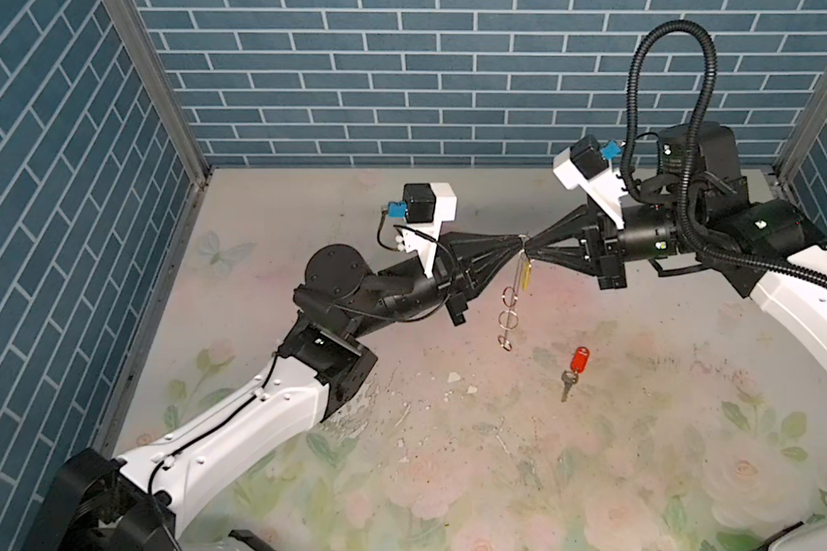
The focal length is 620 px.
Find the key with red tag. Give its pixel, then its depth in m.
(578, 363), 0.969 m
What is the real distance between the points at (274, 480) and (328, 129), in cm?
64.2
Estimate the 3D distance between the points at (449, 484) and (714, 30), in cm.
82.8
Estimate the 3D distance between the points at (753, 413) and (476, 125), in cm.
68.4
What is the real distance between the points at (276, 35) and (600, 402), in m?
0.793
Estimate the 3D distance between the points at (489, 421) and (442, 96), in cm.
58.0
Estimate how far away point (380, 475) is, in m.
0.857
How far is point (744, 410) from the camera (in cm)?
92.2
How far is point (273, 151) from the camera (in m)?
1.246
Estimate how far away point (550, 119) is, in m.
1.178
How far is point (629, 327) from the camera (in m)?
1.011
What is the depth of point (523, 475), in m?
0.860
